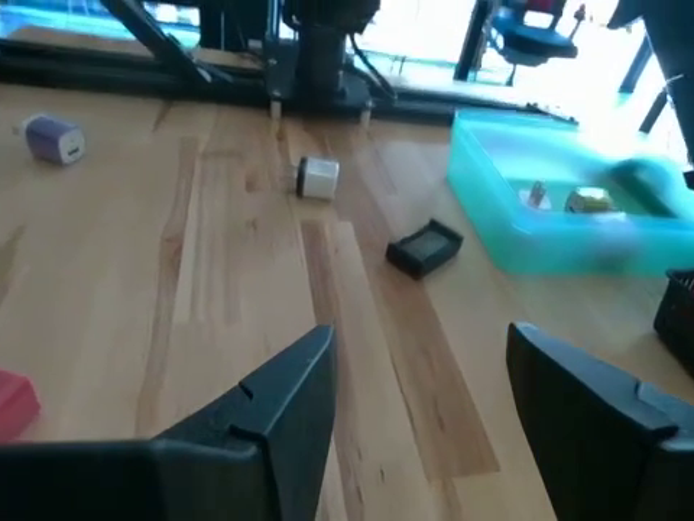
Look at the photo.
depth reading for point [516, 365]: 97 millimetres
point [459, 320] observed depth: 334 millimetres
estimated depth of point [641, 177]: 533 millimetres
